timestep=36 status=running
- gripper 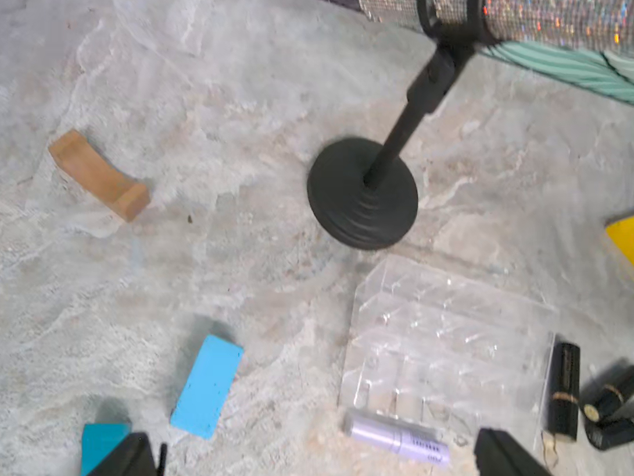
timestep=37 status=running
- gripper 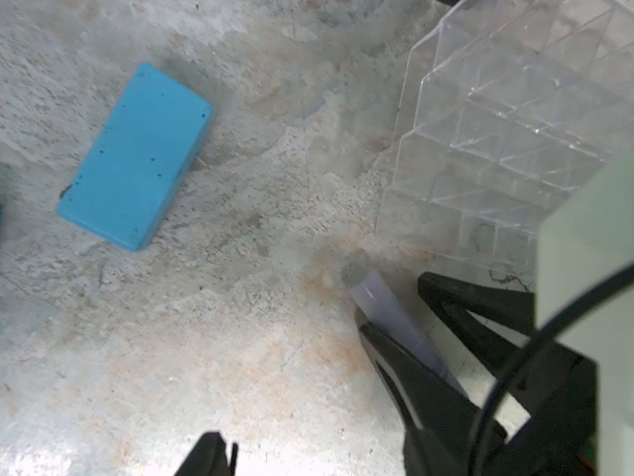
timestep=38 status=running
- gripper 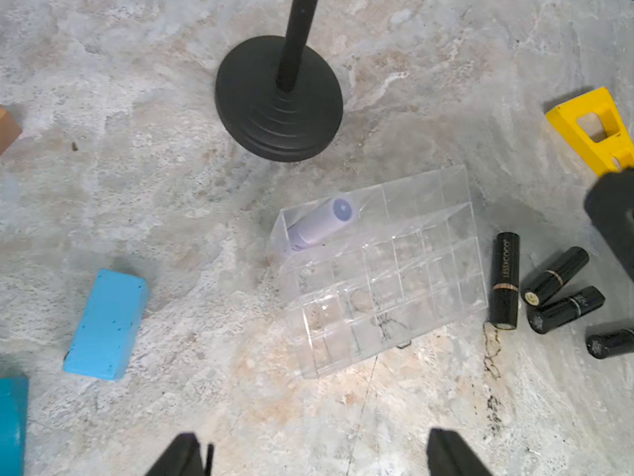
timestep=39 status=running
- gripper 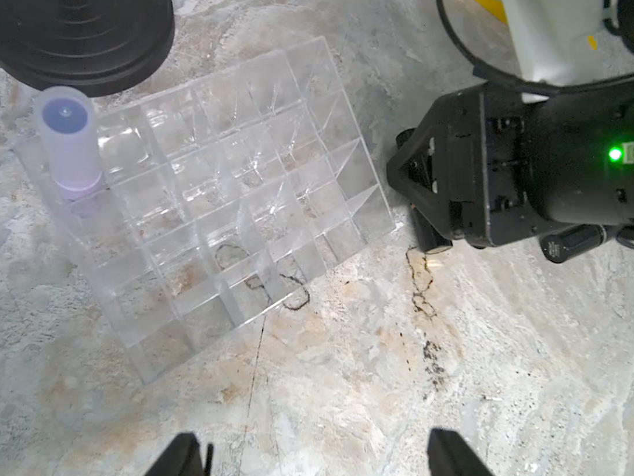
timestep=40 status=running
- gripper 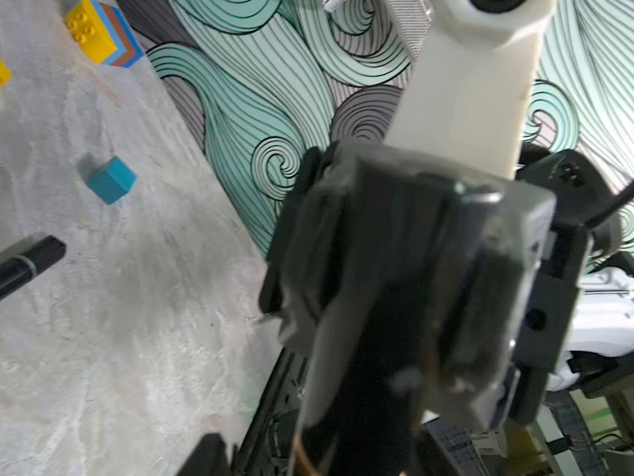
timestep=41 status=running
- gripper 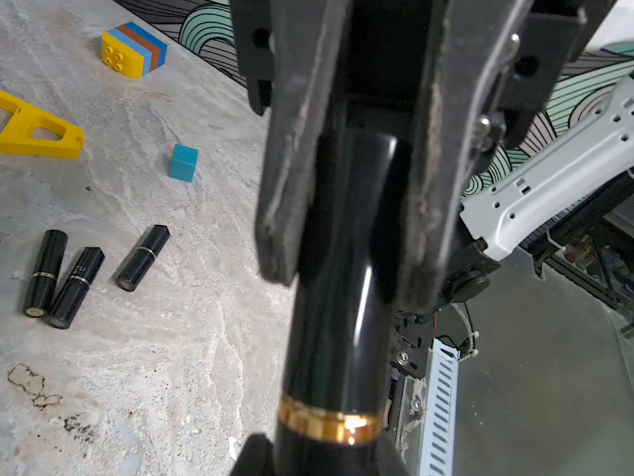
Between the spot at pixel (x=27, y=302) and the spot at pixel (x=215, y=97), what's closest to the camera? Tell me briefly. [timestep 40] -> The spot at pixel (x=27, y=302) is nearer the lens.
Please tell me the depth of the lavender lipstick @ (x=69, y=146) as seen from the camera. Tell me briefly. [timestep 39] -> Depth: 5.0 inches.
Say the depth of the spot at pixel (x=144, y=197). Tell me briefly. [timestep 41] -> I'd estimate 18.4 inches.
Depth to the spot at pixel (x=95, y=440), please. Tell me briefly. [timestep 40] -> Somewhere near 11.6 inches.
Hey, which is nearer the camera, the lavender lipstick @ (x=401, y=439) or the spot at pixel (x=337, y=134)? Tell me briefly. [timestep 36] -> The nearer one is the lavender lipstick @ (x=401, y=439).
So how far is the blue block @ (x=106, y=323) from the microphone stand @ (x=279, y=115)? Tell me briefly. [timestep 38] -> About 7.5 inches apart.
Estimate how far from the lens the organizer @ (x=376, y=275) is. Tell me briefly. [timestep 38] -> About 12.6 inches from the camera.
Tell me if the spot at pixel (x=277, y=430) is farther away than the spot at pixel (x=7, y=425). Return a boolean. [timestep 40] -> True
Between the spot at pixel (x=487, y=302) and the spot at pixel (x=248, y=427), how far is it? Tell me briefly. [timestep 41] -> I get 17.2 inches.
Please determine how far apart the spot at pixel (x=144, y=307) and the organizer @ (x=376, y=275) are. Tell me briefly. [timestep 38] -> Best guess: 6.9 inches.
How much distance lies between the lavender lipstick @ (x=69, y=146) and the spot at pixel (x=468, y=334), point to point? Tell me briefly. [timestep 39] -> Best guess: 9.3 inches.
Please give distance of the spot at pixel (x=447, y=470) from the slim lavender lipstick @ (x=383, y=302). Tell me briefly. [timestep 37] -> Roughly 4.4 inches in a straight line.
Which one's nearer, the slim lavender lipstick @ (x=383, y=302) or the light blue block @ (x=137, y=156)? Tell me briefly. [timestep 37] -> the light blue block
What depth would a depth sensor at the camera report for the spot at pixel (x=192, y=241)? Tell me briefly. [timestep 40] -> The spot at pixel (x=192, y=241) sits about 20.3 inches away.
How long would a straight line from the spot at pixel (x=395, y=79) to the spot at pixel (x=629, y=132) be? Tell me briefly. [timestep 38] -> The distance is about 12.5 inches.
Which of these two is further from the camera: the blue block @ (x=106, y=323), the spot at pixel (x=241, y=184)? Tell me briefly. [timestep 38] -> It's the spot at pixel (x=241, y=184).
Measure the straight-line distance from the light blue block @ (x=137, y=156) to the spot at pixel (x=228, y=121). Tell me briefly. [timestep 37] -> 2.0 inches
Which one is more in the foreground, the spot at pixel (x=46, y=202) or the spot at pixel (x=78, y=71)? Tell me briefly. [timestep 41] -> I'd say the spot at pixel (x=46, y=202).
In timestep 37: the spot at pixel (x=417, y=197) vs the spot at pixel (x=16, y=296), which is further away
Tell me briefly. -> The spot at pixel (x=417, y=197) is further away.
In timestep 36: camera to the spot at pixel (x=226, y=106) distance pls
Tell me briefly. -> Close to 15.2 inches.
